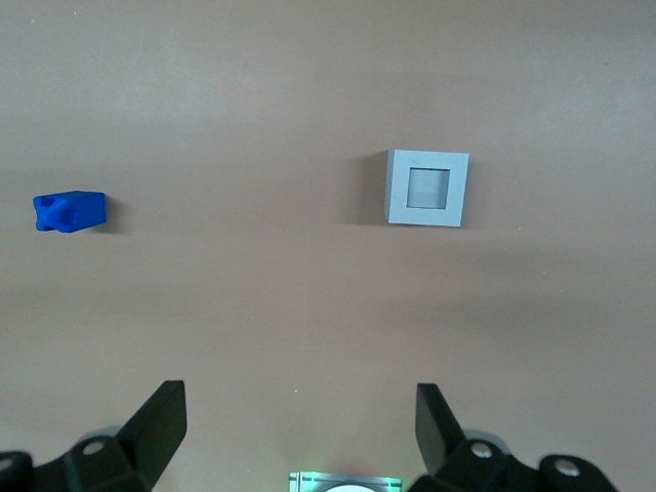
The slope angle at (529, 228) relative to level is 0°.
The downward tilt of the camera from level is 76°.
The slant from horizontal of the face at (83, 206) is 89°.
